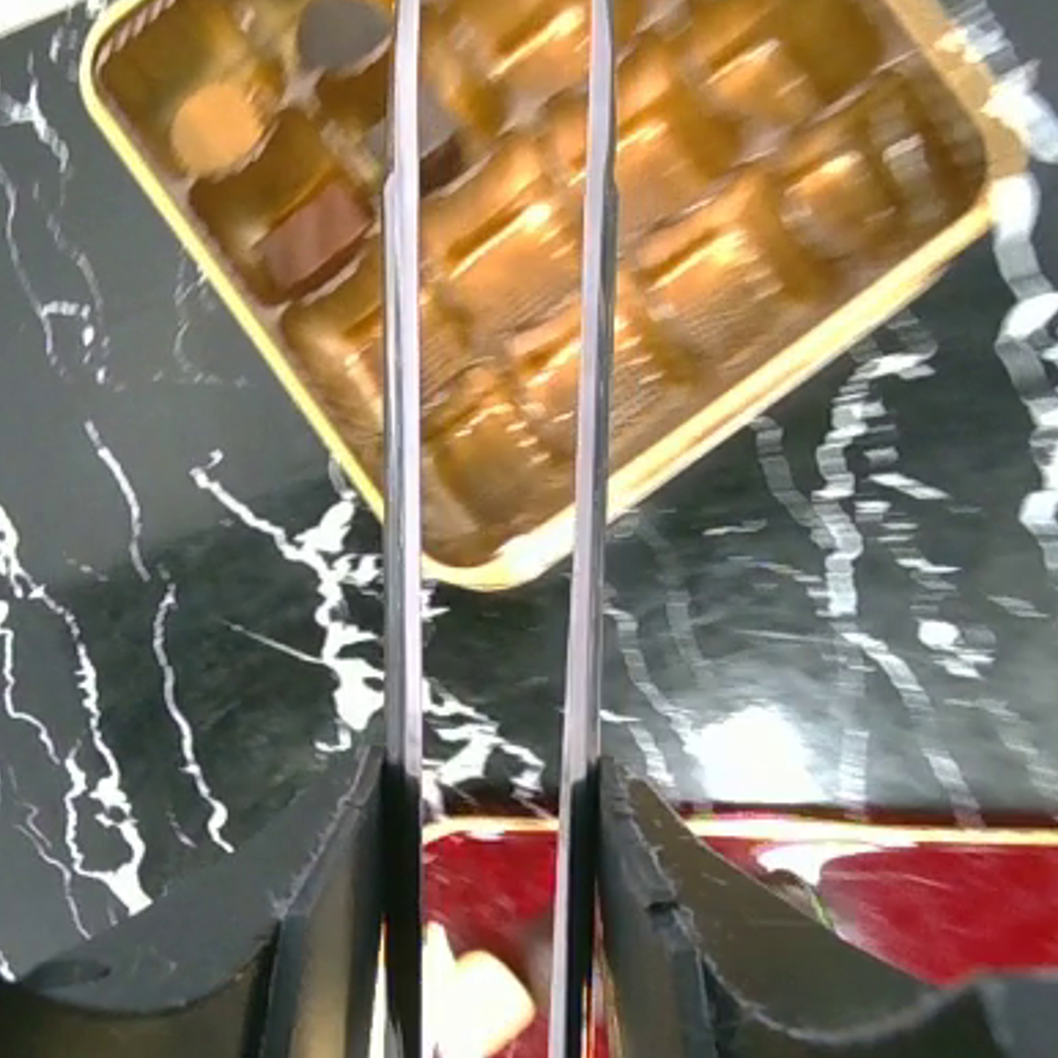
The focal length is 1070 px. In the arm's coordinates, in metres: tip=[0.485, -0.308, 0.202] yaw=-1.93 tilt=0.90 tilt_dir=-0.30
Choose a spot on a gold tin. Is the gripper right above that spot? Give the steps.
Gold tin: pixel (812, 146)
Going straight down, the gripper lands at: (543, 724)
Error right in the image ≈ 0.072 m
Error up in the image ≈ 0.160 m
Image right, in the arm's axes = (cos(yaw), sin(yaw)) = (cos(-1.93), sin(-1.93)) = (-0.352, -0.936)
Image up, in the arm's axes = (-sin(yaw), cos(yaw)) = (0.936, -0.352)
Move = error right · image right + error up · image up = 0.072 · (-0.352, -0.936) + 0.160 · (0.936, -0.352) = (0.124, -0.124) m
Target = tip + move = (0.485, -0.308) + (0.124, -0.124) = (0.609, -0.432) m
Length of the move = √(0.124² + (-0.124)²) = 0.175 m
Lined up (within 0.02 m)? 0.175 ≥ 0.02, so no
